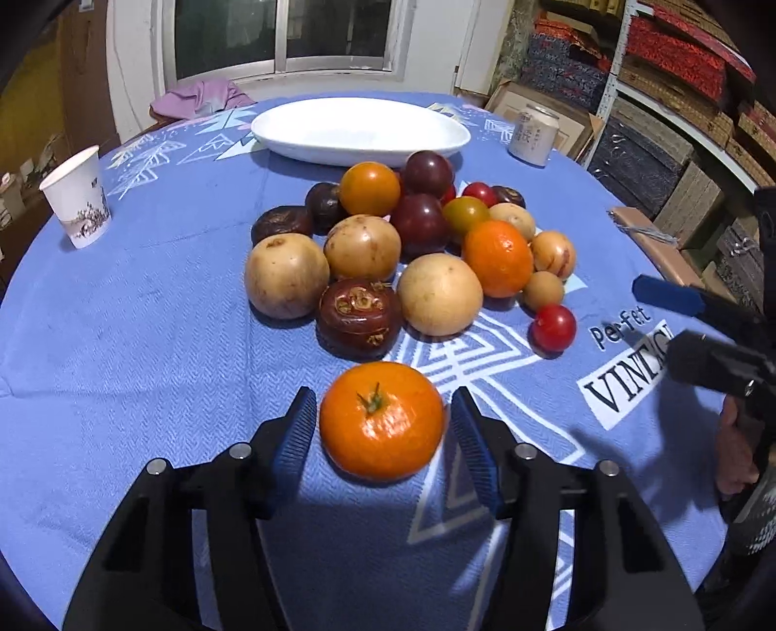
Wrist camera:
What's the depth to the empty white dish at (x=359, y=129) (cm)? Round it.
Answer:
34 cm
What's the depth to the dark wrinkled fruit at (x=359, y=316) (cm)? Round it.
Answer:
13 cm
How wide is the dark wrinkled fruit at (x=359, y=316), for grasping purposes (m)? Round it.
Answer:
0.04 m
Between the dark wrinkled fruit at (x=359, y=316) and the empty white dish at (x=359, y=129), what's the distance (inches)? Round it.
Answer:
13 in
